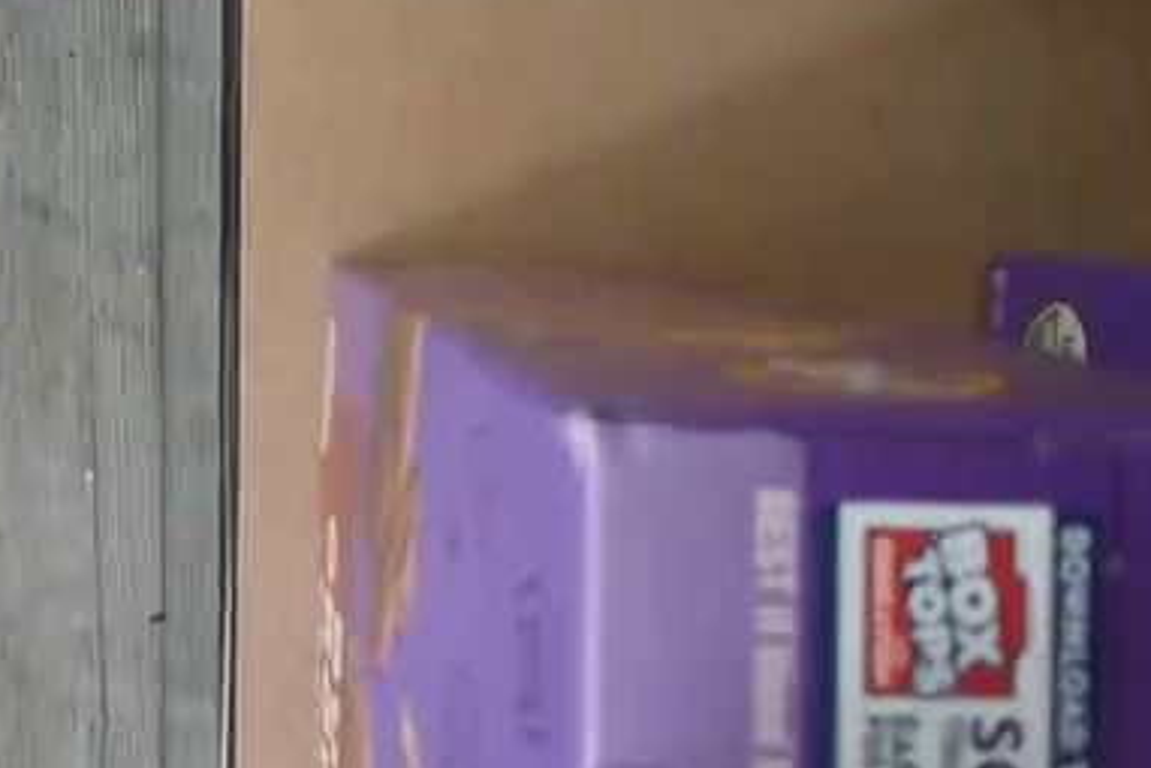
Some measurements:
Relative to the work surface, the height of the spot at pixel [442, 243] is 0.0 centimeters.
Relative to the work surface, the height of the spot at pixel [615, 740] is 20.1 centimeters.
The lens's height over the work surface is 30.5 centimeters.
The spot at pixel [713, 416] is 19.9 centimeters above the work surface.
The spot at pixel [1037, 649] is 20.2 centimeters above the work surface.
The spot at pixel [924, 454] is 20.1 centimeters above the work surface.
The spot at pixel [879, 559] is 20.2 centimeters above the work surface.
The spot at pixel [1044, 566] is 20.2 centimeters above the work surface.
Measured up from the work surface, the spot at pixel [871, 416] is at 19.8 centimeters.
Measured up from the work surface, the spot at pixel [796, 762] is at 20.2 centimeters.
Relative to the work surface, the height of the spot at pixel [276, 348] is 0.0 centimeters.
